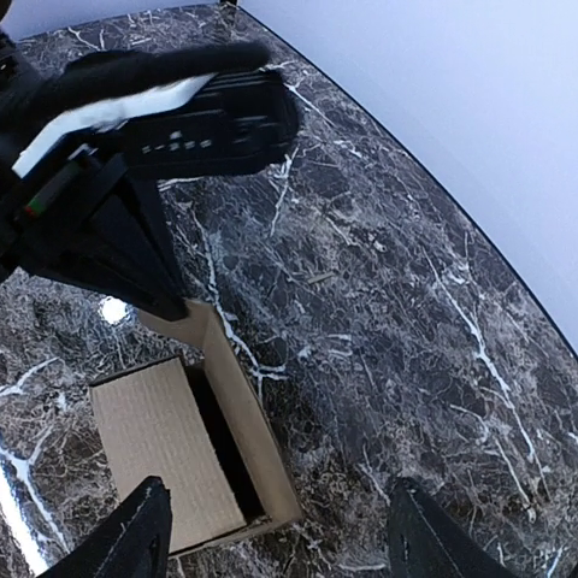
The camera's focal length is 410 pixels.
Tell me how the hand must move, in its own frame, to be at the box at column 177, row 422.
left: 5.8 cm, then down: 7.2 cm, then forward: 10.1 cm
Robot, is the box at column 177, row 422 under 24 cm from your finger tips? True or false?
true
